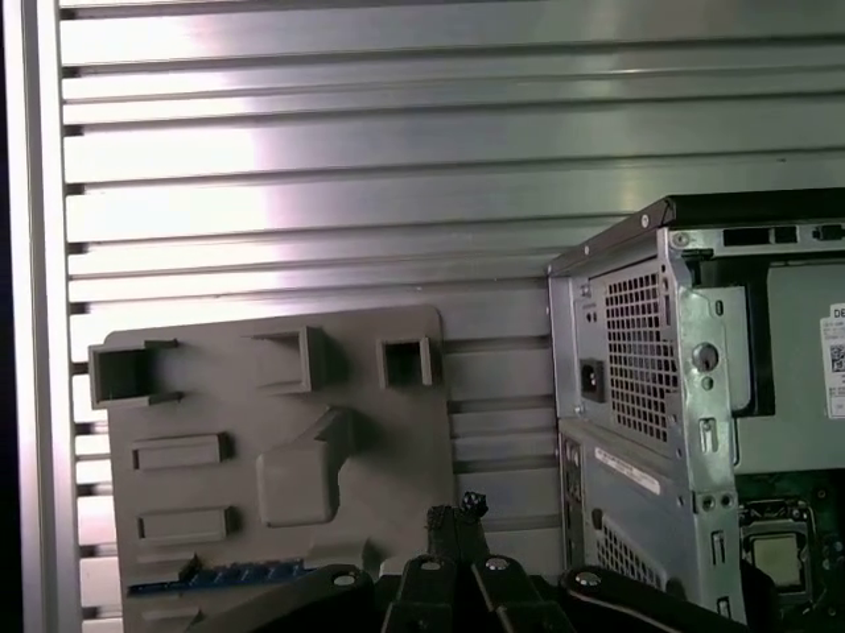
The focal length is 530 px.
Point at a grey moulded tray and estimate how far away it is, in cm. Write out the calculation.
Position in the image: (218, 460)
Edges: (113, 483), (450, 454)
Span in the image = √((450 − 113)² + (483 − 454)²) = 338 px
Physical span ≈ 21.6 cm
Depth = focal length × physical span / span in the image = 530 × 21.6 / 338 = 33.9 cm
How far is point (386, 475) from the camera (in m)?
0.336
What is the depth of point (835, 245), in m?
0.184
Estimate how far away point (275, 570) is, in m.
0.318
